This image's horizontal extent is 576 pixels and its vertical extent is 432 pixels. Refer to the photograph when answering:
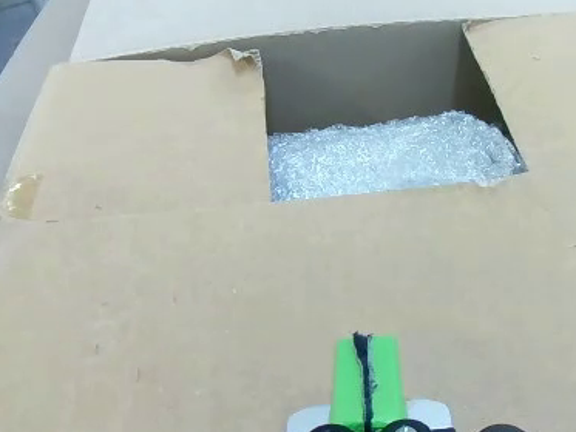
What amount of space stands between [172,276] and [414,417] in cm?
11.1

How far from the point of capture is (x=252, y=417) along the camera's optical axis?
0.524ft

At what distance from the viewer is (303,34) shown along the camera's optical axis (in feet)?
0.978

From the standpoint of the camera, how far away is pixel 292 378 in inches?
6.57

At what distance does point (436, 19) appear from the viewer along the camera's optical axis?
29.5cm

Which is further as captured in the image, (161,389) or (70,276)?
(70,276)

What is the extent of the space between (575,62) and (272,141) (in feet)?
0.547

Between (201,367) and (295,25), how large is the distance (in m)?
0.203

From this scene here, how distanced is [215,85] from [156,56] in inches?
2.10

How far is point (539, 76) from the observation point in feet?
0.839

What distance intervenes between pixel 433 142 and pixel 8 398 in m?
0.220

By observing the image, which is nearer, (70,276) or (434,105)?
(70,276)

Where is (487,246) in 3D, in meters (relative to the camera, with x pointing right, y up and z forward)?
(0.071, -0.011, 0.191)

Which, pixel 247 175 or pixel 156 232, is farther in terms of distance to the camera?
pixel 247 175

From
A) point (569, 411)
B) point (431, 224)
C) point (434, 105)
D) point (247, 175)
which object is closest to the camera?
point (569, 411)

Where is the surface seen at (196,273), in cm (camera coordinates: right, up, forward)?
(-3.3, -2.1, 19.7)

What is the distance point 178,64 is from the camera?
0.966ft

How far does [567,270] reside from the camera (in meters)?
0.180

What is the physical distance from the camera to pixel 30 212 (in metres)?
0.228

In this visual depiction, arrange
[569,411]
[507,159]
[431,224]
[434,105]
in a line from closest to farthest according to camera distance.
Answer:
[569,411] < [431,224] < [507,159] < [434,105]

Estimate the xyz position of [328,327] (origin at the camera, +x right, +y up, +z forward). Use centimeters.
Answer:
(1.3, -3.6, 17.7)

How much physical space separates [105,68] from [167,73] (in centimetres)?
4.0

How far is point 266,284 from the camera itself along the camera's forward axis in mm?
190
